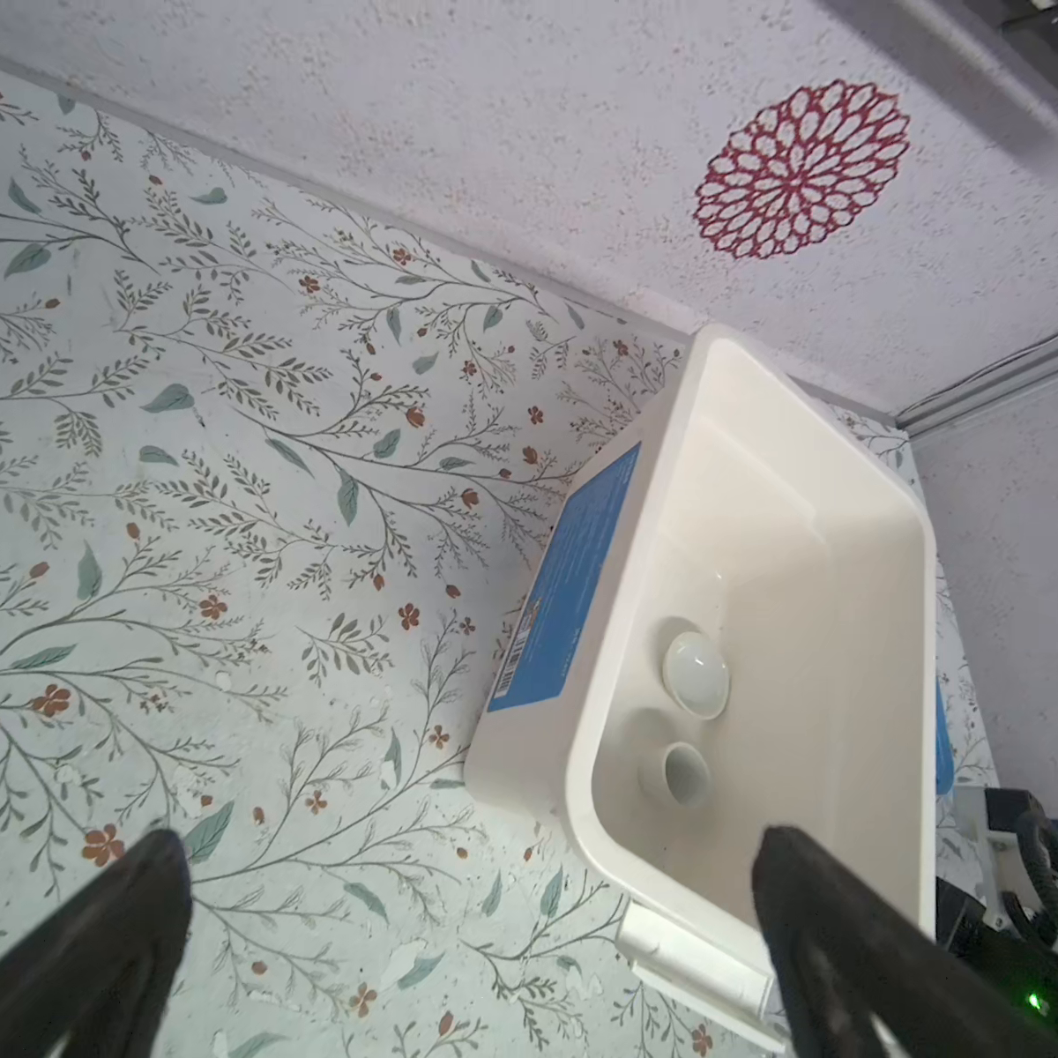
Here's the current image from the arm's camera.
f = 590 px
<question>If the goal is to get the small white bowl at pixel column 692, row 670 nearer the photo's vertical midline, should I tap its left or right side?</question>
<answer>right</answer>
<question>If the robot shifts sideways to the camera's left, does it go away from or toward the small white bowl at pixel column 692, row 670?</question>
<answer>away from</answer>
